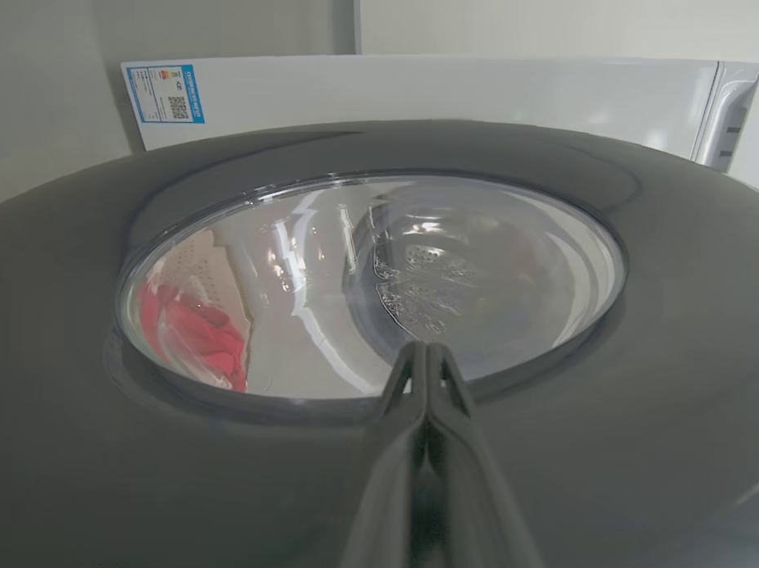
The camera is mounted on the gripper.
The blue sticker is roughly 6.2 centimeters across.
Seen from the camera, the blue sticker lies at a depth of 45.2 centimeters.
